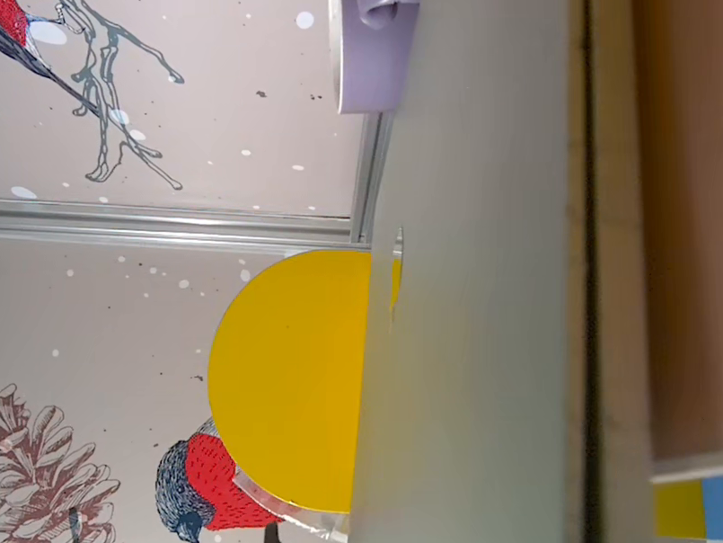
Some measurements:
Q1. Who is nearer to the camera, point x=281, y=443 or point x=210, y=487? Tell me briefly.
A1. Weighing point x=281, y=443 against point x=210, y=487 for camera distance, the nearer is point x=281, y=443.

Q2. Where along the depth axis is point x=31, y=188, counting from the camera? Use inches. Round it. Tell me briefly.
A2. Point x=31, y=188 is at a depth of 30 inches.

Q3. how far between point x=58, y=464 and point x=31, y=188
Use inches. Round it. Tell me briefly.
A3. The segment joining point x=58, y=464 and point x=31, y=188 has a length of 12 inches.

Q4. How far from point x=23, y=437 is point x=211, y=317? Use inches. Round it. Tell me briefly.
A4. Point x=211, y=317 and point x=23, y=437 sit about 10 inches from each other.

